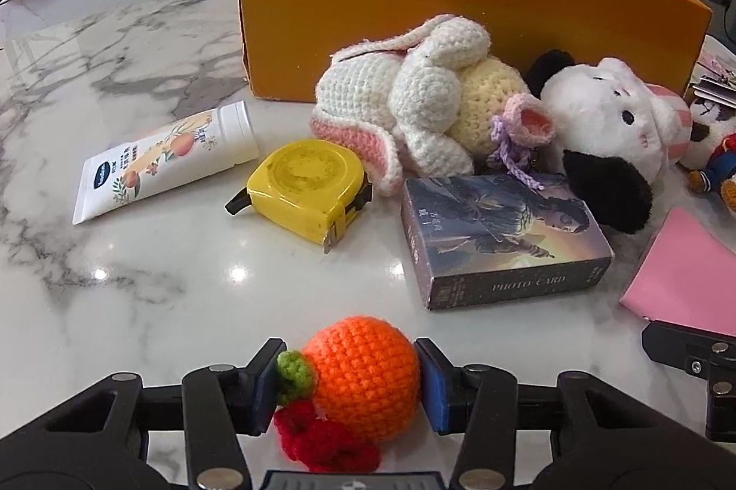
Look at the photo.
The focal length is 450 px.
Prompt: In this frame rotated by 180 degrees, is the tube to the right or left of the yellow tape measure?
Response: right

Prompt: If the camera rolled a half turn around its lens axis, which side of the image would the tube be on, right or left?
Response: right

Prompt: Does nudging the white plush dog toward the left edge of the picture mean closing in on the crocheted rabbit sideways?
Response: yes

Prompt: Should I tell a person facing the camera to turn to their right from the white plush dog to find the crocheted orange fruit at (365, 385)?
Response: yes

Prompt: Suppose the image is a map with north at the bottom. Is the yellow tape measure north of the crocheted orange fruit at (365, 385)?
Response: no

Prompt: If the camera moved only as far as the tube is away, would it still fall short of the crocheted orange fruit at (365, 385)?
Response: no

